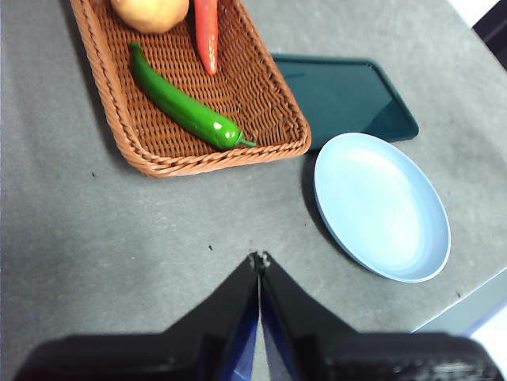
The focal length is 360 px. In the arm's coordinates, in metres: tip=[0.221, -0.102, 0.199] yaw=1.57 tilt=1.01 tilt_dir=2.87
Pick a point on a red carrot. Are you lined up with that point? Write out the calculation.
Red carrot: at (206, 32)
Spot straight below the gripper: (165, 355)
Offset right in the image ≈ -0.011 m, after correcting for the viewing angle (in raw pixels, the point is right of the landing spot)
Offset up in the image ≈ 0.327 m
Image right, in the arm's axes = (cos(yaw), sin(yaw)) = (cos(1.57), sin(1.57)) = (0.001, 1.000)
Image up, in the arm's axes = (-sin(yaw), cos(yaw)) = (-1.000, 0.001)
Move = offset right × image right + offset up × image up = -0.011 × (0.001, 1.000) + 0.327 × (-1.000, 0.001) = (-0.327, -0.011) m
Target = tip + move = (0.221, -0.102) + (-0.327, -0.011) = (-0.106, -0.113) m
Distance to move = √((-0.327)² + (-0.011)²) = 0.327 m
Lined up (within 0.02 m)? 0.327 ≥ 0.02, so no
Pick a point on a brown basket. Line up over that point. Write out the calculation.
Brown basket: at (118, 118)
Spot straight below the gripper: (165, 355)
Offset right in the image ≈ -0.072 m
Offset up in the image ≈ 0.158 m
Image right, in the arm's axes = (cos(yaw), sin(yaw)) = (cos(1.57), sin(1.57)) = (0.001, 1.000)
Image up, in the arm's axes = (-sin(yaw), cos(yaw)) = (-1.000, 0.001)
Move = offset right × image right + offset up × image up = -0.072 × (0.001, 1.000) + 0.158 × (-1.000, 0.001) = (-0.158, -0.072) m
Target = tip + move = (0.221, -0.102) + (-0.158, -0.072) = (0.063, -0.174) m
Distance to move = √((-0.158)² + (-0.072)²) = 0.174 m
Lined up to begin with (within 0.02 m)? 0.174 ≥ 0.02, so no
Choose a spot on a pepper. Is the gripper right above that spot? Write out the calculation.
Pepper: at (184, 103)
Spot straight below the gripper: (165, 355)
Offset right in the image ≈ -0.022 m, after correcting for the viewing angle (in raw pixels, the point is right of the landing spot)
Offset up in the image ≈ 0.216 m
Image right, in the arm's axes = (cos(yaw), sin(yaw)) = (cos(1.57), sin(1.57)) = (0.001, 1.000)
Image up, in the arm's axes = (-sin(yaw), cos(yaw)) = (-1.000, 0.001)
Move = offset right × image right + offset up × image up = -0.022 × (0.001, 1.000) + 0.216 × (-1.000, 0.001) = (-0.216, -0.022) m
Target = tip + move = (0.221, -0.102) + (-0.216, -0.022) = (0.005, -0.124) m
Distance to move = √((-0.216)² + (-0.022)²) = 0.217 m
Lined up (within 0.02 m)? 0.217 ≥ 0.02, so no
